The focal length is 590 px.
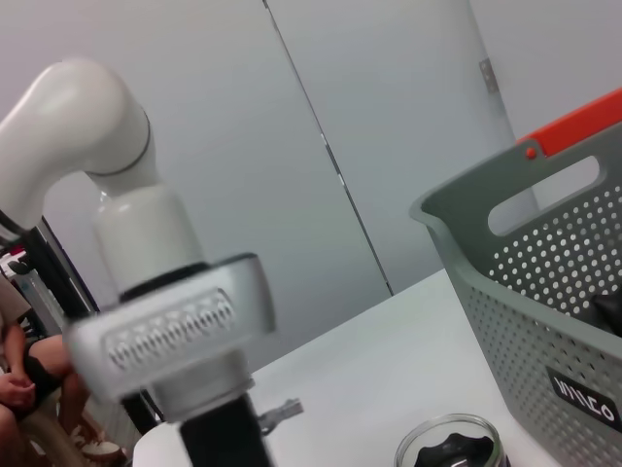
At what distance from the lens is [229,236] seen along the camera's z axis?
838 millimetres

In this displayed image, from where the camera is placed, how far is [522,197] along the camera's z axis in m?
0.871

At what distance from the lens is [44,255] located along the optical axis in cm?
100.6

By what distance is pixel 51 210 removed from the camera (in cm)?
79.7

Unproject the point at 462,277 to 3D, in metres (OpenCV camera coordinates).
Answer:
(0.094, 0.026, 0.382)

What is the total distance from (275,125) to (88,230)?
292mm

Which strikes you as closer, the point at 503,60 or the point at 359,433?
the point at 359,433

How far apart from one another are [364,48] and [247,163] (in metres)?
0.223

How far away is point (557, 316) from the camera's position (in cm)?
29.9

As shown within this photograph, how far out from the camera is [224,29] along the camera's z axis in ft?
2.519

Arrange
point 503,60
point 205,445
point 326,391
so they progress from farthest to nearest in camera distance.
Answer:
point 503,60 > point 326,391 > point 205,445

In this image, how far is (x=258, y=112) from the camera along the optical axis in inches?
31.46

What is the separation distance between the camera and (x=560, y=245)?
498mm

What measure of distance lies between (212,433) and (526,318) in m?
0.197

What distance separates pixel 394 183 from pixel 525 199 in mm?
198

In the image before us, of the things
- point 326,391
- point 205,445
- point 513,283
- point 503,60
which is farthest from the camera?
point 503,60

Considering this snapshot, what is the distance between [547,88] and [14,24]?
2.144ft

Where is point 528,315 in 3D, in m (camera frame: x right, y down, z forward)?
(0.112, 0.042, 0.316)

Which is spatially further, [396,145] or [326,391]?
[396,145]

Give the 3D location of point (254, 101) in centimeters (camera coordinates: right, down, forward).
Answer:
(-8.5, -18.2, 79.5)

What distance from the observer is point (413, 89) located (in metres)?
0.819

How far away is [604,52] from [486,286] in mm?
359

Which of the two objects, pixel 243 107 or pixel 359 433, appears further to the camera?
pixel 243 107
